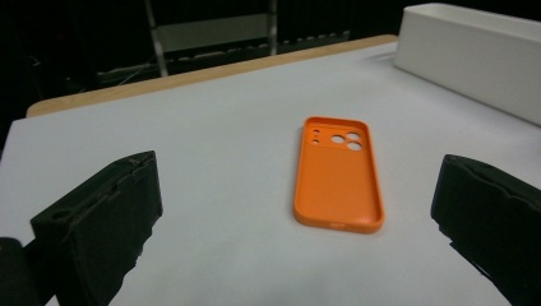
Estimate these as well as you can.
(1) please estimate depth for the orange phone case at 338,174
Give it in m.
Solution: approximately 0.272 m
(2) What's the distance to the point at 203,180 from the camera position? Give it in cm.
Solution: approximately 26.2 cm
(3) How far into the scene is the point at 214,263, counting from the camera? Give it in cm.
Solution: approximately 19.8 cm
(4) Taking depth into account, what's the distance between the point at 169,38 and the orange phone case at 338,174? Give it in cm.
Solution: approximately 160.7 cm
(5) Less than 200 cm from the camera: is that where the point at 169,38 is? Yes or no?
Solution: yes
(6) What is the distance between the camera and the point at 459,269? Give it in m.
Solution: approximately 0.198 m
